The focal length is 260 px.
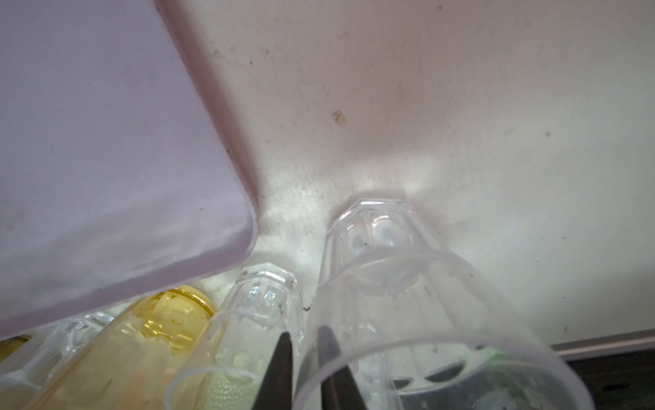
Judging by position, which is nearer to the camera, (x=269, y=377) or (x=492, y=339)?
(x=269, y=377)

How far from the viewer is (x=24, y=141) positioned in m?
0.126

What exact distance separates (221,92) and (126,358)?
0.136 m

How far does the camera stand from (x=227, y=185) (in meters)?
0.139

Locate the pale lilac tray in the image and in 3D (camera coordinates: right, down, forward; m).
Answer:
[66,126], at (-0.137, -0.039, 0.123)

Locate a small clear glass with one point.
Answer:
[264,307]

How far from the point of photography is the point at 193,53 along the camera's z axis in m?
0.112

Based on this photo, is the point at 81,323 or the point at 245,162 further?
the point at 81,323

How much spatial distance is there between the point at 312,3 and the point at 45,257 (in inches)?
8.86

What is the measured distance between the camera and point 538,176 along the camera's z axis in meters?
0.143

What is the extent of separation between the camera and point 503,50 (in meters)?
0.118

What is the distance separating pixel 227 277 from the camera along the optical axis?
0.173m

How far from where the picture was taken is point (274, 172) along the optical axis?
13.9 cm

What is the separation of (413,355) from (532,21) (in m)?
0.181

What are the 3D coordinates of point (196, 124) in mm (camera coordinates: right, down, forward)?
(-67, -38, 124)

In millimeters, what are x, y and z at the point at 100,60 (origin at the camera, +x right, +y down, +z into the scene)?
(-107, -64, 111)

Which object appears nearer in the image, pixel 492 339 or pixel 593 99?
pixel 593 99

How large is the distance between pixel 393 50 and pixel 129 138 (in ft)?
0.449

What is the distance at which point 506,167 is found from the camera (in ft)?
0.463
